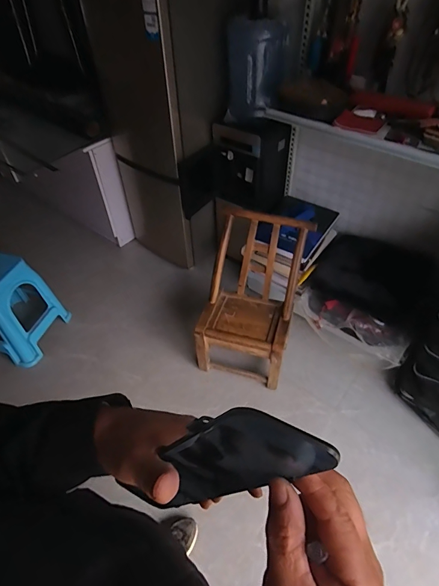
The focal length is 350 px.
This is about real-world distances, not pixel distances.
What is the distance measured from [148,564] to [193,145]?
1.71 m

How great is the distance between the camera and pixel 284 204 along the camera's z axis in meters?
2.09

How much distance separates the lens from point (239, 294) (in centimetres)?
167.5

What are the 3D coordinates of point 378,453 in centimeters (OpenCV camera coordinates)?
(66.6, 67.1, 148.5)

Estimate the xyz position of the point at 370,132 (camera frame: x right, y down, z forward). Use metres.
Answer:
(0.531, -0.567, 1.250)

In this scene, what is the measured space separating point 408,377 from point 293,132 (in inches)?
49.08

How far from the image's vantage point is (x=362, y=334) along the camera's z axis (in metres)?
1.63

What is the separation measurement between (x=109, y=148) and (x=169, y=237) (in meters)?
0.62

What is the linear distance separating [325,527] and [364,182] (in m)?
1.83

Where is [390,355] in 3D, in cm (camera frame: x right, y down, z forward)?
(76.5, 27.8, 158.7)

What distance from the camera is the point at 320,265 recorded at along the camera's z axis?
176.5 centimetres

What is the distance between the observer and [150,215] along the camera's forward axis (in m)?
2.26

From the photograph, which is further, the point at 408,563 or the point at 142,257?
the point at 142,257

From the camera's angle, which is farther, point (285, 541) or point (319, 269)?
point (319, 269)

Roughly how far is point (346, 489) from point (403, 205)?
5.693 ft

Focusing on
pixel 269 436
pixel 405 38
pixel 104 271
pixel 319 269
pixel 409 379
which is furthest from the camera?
pixel 104 271

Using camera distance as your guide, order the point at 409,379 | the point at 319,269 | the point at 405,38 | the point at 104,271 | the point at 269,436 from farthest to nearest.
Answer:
the point at 104,271 → the point at 319,269 → the point at 409,379 → the point at 405,38 → the point at 269,436

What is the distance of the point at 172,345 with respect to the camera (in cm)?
189.5

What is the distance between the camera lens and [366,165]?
1716mm

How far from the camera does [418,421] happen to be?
1.52 metres

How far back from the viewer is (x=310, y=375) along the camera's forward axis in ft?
5.69

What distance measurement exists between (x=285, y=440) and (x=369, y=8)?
153.0 cm

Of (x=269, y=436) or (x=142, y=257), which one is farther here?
(x=142, y=257)
